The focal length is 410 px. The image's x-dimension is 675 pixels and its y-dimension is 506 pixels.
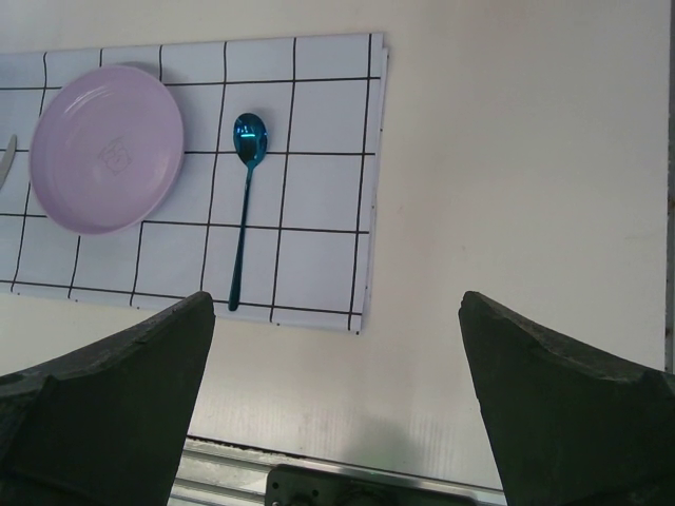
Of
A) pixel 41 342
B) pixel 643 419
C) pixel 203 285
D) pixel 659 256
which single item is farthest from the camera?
pixel 41 342

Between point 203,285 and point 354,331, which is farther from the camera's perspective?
point 203,285

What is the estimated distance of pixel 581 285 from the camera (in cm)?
37.3

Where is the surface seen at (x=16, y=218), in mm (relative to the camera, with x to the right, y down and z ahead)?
(-400, -42, 503)

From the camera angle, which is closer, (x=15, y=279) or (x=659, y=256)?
(x=659, y=256)

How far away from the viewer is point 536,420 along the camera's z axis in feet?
0.30

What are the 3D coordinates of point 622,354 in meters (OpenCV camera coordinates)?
(0.250, 0.090, 0.361)

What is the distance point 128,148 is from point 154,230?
0.10 meters

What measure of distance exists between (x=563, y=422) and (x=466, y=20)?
0.44 meters

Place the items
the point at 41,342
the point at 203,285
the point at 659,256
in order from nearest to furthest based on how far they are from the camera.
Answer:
the point at 659,256 → the point at 203,285 → the point at 41,342

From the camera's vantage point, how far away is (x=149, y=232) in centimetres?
46.4

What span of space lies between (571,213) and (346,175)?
218mm

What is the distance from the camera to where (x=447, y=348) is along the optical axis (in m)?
0.39

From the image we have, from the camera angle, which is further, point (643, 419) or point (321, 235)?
point (321, 235)

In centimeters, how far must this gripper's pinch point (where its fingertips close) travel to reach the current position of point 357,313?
26.2

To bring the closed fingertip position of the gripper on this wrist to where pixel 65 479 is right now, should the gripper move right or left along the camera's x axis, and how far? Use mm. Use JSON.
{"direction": "left", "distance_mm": 45}

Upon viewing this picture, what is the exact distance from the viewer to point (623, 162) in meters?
0.38

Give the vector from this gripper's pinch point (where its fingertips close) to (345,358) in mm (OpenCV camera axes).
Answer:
(6, 88, 258)

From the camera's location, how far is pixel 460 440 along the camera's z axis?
1.245 ft

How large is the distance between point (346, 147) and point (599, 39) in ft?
0.87

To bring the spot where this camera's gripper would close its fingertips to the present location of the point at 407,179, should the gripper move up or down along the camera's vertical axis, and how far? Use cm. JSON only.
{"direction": "up", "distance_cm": 9.0}

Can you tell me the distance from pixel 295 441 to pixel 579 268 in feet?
1.04

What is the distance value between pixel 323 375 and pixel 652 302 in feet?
1.01

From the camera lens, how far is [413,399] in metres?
0.39

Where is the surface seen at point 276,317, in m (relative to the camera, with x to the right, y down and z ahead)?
(-0.066, 0.067, 0.425)

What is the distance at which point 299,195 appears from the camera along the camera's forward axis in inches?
17.13

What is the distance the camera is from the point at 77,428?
7.1 cm
